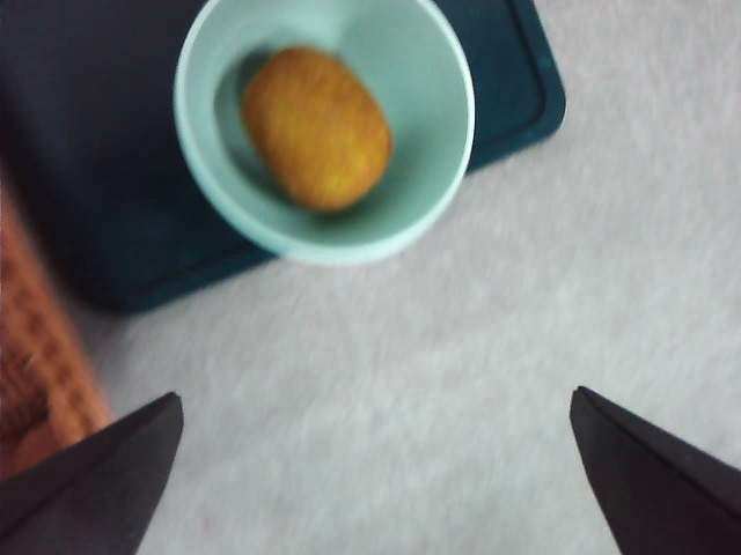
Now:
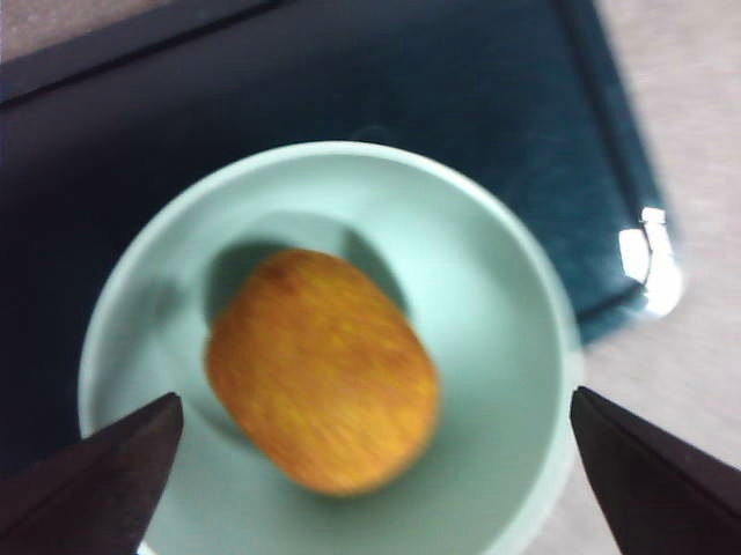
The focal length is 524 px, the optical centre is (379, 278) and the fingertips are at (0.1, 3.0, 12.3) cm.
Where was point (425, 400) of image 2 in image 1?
[382, 142]
